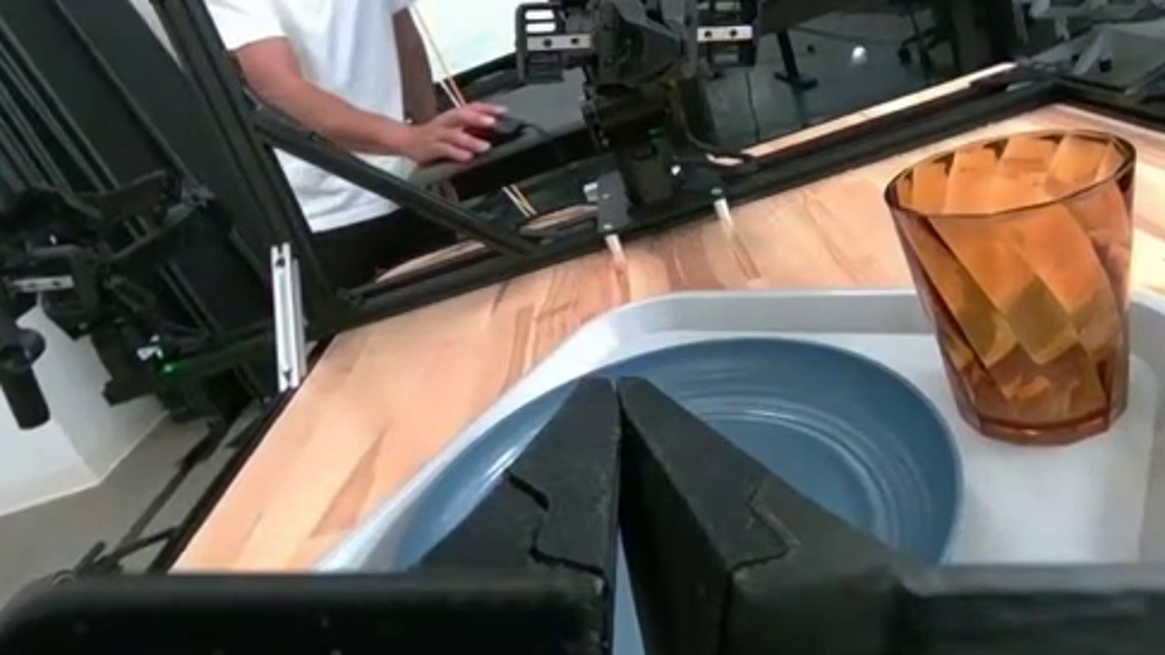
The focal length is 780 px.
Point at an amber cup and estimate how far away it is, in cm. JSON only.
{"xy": [1007, 293], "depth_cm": 30.2}
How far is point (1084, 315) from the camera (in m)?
0.300
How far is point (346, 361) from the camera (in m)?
0.739
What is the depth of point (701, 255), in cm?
66.9
